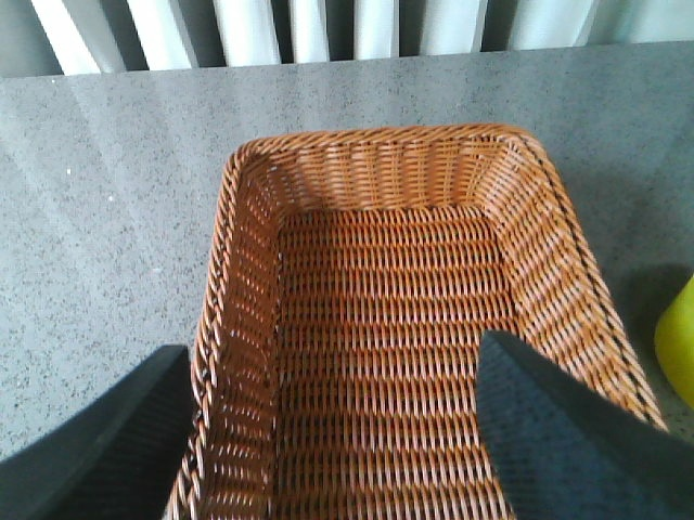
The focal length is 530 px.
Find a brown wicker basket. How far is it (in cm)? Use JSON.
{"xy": [370, 248], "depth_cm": 41.9}
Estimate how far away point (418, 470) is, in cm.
31.4
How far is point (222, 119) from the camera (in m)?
0.553
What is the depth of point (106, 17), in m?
0.579
